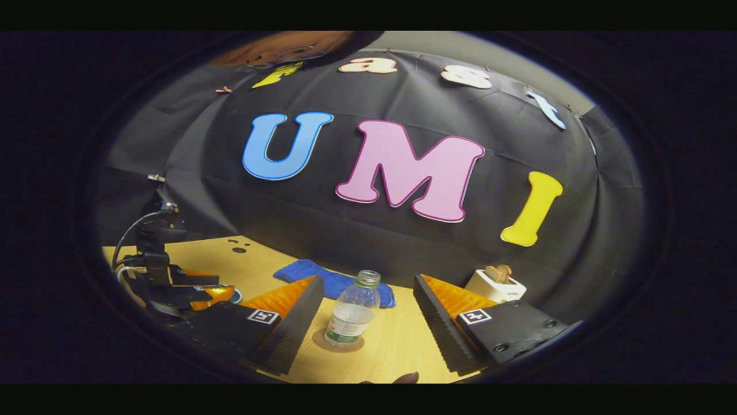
(1) Has the surface at (357, 120) got more than 10 in of space between it and the camera? Return a boolean.
Solution: true
(2) Has the white toaster located at (495, 283) got more than 40 in of space between it and the camera? Return a boolean.
Solution: false
(3) Has the surface at (476, 240) got more than 49 in of space between it and the camera? Return a boolean.
Solution: false
(4) Has the surface at (516, 184) got more than 9 in of space between it and the camera? Return a boolean.
Solution: true
(5) Has the surface at (500, 312) got more than 2 in of space between it and the camera? Return a boolean.
Solution: true
(6) Has the surface at (366, 85) got more than 48 in of space between it and the camera? Return a boolean.
Solution: false
